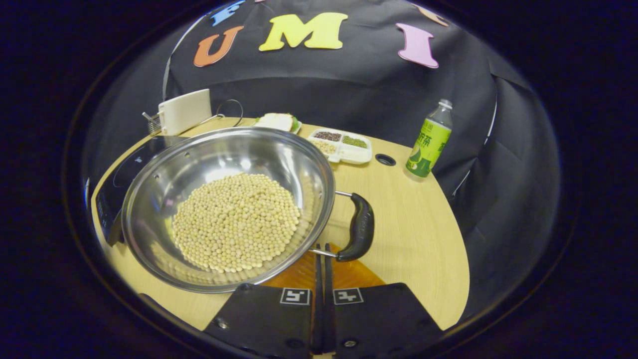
range to pixel 247,112: 63 centimetres
dist pixel 247,112 to pixel 455,177: 107 centimetres
pixel 437,154 z-depth: 26 centimetres
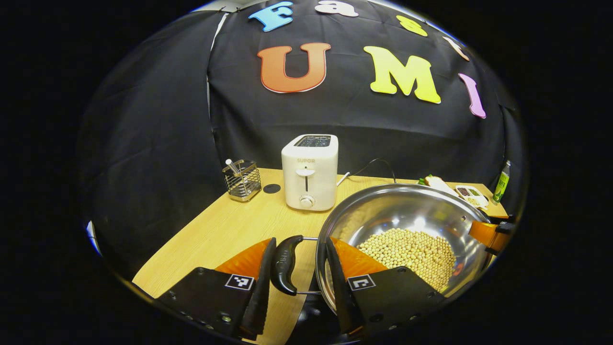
range to pixel 204,192: 59 centimetres
dist pixel 223,89 to pixel 297,156: 57 centimetres
pixel 223,89 z-depth: 50 centimetres
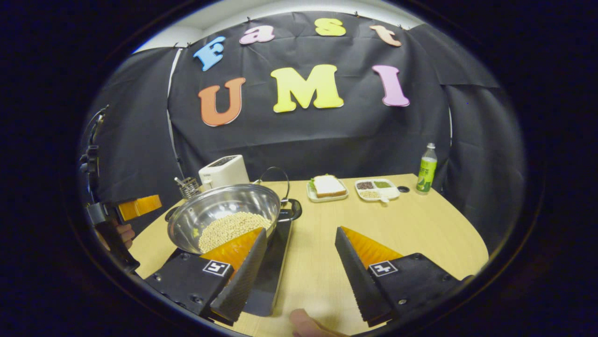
range to pixel 344,160: 78 centimetres
dist pixel 193,208 to pixel 375,160: 85 centimetres
pixel 426,202 z-depth: 38 centimetres
